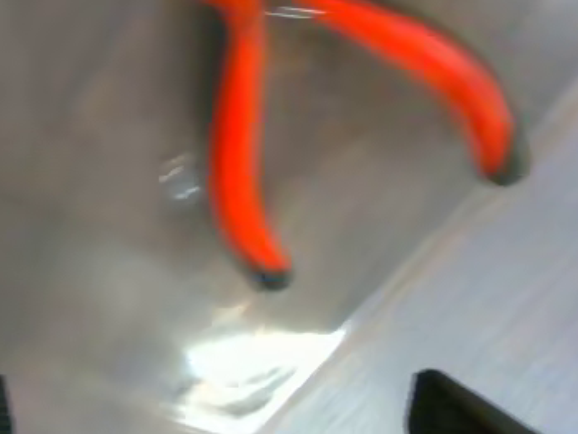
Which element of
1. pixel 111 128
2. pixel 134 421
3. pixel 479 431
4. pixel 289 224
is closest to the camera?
pixel 479 431

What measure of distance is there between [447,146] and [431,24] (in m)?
0.036

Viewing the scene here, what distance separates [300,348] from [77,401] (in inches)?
3.32

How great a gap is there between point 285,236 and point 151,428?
0.323ft

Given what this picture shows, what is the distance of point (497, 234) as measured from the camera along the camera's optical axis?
0.592 ft

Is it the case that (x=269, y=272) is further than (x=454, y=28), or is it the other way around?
(x=269, y=272)

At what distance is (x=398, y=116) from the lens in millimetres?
153

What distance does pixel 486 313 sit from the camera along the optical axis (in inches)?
7.82

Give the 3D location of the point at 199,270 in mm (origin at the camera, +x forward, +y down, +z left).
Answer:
(168, 17, 29)

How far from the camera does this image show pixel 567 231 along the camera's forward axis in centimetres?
18.4

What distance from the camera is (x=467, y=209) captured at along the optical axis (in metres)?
0.173

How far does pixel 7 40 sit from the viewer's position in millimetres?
123

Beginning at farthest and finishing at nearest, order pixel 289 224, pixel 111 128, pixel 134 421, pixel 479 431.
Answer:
pixel 134 421, pixel 289 224, pixel 111 128, pixel 479 431

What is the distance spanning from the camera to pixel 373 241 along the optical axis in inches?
6.83

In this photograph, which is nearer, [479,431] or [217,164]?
[479,431]

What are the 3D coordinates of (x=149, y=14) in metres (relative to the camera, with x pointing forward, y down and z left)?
(0.126, -0.049, 0.034)

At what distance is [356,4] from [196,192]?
0.215 ft

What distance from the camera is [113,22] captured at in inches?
4.94

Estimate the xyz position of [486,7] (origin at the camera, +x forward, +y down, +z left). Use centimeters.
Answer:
(14.1, -5.2, -4.8)

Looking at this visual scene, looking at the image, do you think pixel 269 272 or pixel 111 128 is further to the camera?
pixel 269 272

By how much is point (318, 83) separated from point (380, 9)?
2.3 centimetres

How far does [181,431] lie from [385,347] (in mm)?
85

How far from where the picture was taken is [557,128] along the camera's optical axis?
0.163m
